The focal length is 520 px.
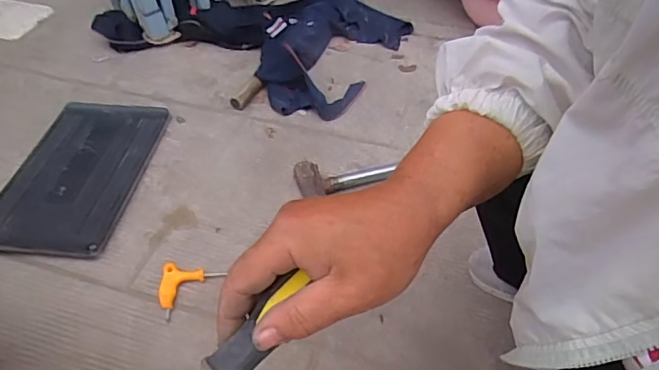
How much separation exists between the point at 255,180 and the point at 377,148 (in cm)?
23.3

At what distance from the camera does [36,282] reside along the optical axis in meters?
0.808

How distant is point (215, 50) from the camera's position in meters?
1.223

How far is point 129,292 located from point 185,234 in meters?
0.124

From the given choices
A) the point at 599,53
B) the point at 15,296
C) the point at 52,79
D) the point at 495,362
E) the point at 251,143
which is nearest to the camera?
the point at 599,53

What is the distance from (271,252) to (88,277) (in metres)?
0.629

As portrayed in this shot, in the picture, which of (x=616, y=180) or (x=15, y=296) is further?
(x=15, y=296)

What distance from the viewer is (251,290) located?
0.297 m

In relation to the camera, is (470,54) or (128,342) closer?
(470,54)

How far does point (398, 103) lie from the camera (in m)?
1.058

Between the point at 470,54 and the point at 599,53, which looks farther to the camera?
the point at 470,54

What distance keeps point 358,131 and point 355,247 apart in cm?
74.3

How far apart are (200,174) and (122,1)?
0.579 meters

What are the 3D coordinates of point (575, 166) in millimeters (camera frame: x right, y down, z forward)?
(138, -11, 289)

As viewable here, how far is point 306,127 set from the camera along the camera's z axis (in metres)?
1.023

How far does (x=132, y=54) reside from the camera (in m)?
1.219

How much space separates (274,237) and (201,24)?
1.059m

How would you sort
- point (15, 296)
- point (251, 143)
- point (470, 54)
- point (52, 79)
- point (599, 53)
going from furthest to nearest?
point (52, 79)
point (251, 143)
point (15, 296)
point (470, 54)
point (599, 53)

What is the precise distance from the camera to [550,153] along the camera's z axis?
0.311 m

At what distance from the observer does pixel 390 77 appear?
112.4 centimetres

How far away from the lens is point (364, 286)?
28.2 cm

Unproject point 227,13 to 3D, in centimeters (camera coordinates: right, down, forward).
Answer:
(-23.8, -40.4, 125.6)

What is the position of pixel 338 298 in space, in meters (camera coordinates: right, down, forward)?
(0.005, 0.062, 0.282)
